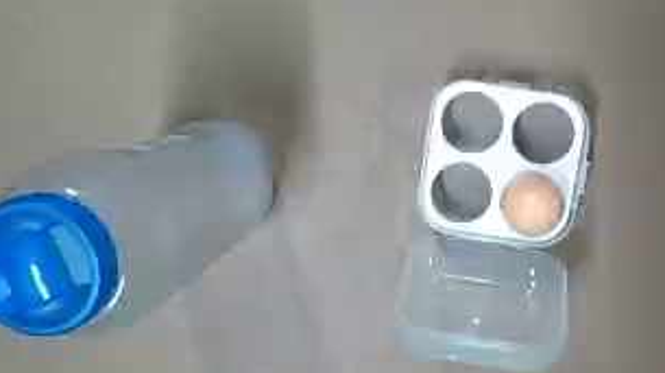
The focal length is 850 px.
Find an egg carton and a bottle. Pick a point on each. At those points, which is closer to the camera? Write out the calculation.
Egg carton: at (493, 131), depth ≈ 56.6 cm
Bottle: at (101, 234), depth ≈ 37.1 cm
Comparison: 37.1 < 56.6
Closer to the camera: bottle
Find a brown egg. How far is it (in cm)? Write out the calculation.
Location: (530, 203)
Edges: (533, 173), (533, 236)
Size in pixels = 236 - 173 = 63 px
Real size ≈ 4.2 cm
Depth = focal length * real size / size in pixels = 850 * 4.2 / 63 = 56.7 cm
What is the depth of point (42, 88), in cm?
59.0
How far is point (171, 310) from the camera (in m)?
0.63
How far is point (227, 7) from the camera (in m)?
0.57
